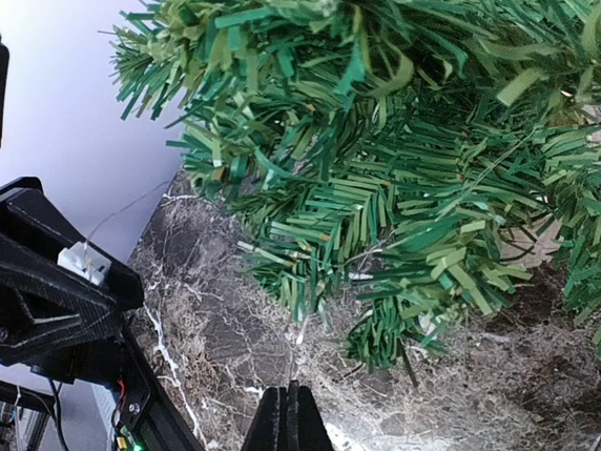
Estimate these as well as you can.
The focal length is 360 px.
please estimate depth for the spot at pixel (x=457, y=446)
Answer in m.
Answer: 0.167 meters
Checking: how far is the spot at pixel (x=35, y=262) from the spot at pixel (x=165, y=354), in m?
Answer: 0.303 meters
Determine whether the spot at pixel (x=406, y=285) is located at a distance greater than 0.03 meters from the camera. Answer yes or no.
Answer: yes
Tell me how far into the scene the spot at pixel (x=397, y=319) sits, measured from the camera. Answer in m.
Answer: 0.106 meters
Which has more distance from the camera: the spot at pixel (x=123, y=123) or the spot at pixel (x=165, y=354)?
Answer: the spot at pixel (x=123, y=123)
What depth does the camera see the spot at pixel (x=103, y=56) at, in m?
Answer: 0.480 meters
